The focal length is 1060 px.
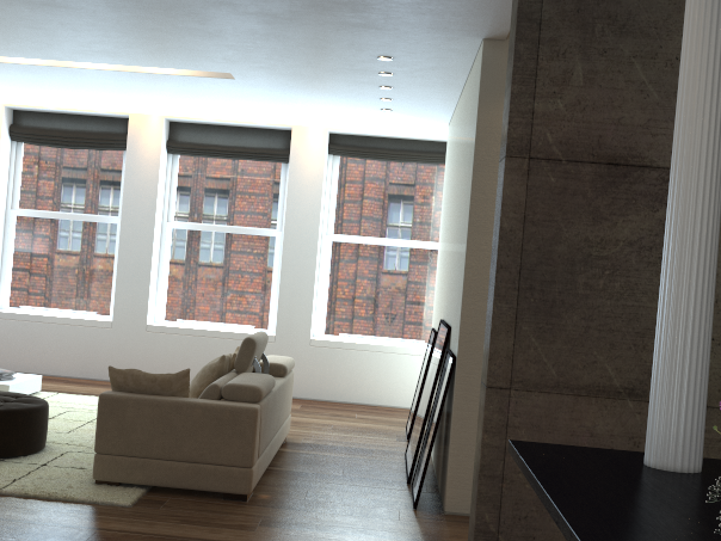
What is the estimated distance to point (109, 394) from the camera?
6529 mm

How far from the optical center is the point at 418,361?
11.7m

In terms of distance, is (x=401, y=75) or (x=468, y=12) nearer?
(x=468, y=12)

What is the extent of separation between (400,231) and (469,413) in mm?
5550

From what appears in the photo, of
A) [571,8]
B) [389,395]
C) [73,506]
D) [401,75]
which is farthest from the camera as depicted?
[389,395]

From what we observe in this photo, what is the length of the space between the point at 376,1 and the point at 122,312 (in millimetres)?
6735

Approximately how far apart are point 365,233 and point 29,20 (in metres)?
5.58

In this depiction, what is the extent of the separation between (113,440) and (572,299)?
323 centimetres

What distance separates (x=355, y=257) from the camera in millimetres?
12038

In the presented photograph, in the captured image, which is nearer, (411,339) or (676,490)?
(676,490)

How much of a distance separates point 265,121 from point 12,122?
122 inches

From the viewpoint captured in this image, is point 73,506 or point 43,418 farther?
point 43,418

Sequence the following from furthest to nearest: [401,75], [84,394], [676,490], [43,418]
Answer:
1. [84,394]
2. [401,75]
3. [43,418]
4. [676,490]

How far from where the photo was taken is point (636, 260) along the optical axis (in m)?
4.62

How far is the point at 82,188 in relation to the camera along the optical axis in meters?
12.2

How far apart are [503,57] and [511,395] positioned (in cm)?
279

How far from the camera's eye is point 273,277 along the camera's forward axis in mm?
12061

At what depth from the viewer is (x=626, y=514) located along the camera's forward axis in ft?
8.74

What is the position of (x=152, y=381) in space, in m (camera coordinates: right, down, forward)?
(-1.30, 0.70, 6.59)

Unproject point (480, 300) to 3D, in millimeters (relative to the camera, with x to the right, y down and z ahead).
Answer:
(752, 187, 6682)

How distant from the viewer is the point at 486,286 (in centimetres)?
668

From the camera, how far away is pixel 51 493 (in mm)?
6157

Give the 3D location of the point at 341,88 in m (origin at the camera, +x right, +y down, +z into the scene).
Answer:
(-0.16, -1.54, 8.96)
